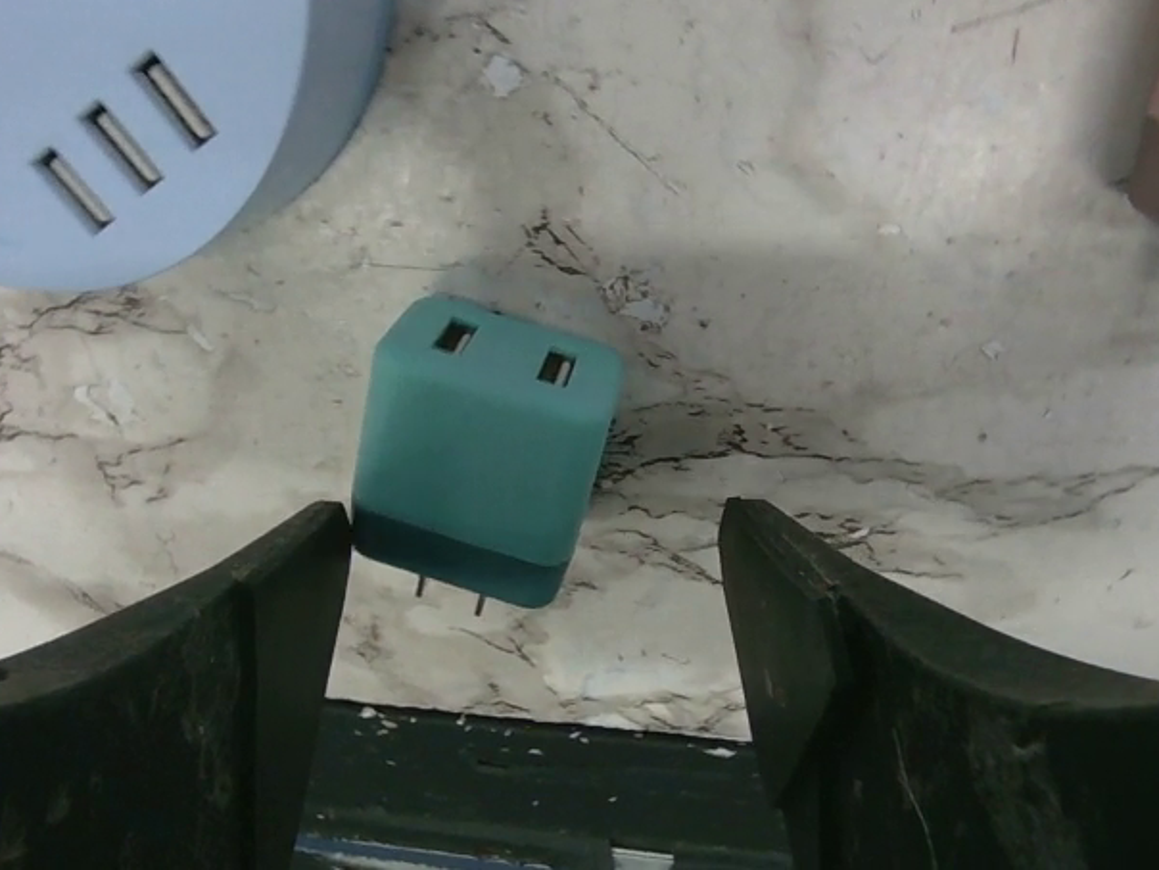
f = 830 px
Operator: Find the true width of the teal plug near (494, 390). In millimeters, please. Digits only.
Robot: 38
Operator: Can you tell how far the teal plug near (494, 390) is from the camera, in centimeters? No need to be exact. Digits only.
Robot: 13
